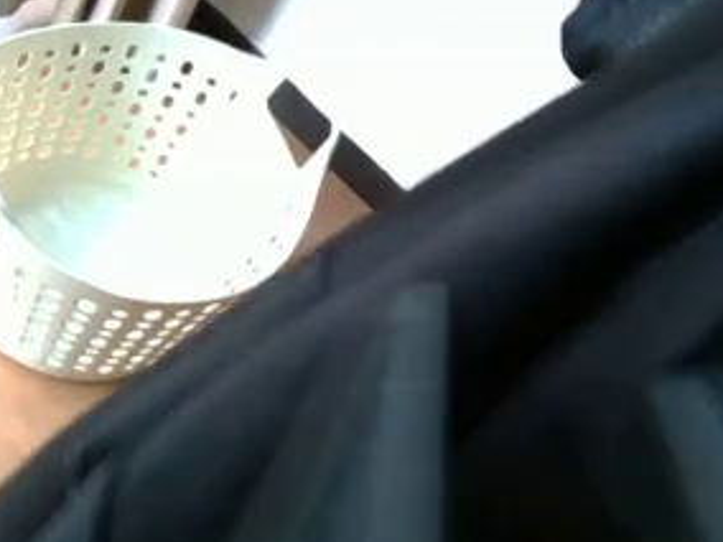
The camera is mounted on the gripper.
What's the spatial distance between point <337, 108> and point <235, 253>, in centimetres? 40.0
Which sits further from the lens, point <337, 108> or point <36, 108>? point <337, 108>
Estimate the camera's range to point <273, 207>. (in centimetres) 113.3
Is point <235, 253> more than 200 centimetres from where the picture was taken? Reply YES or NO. NO
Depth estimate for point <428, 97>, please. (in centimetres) 135.6
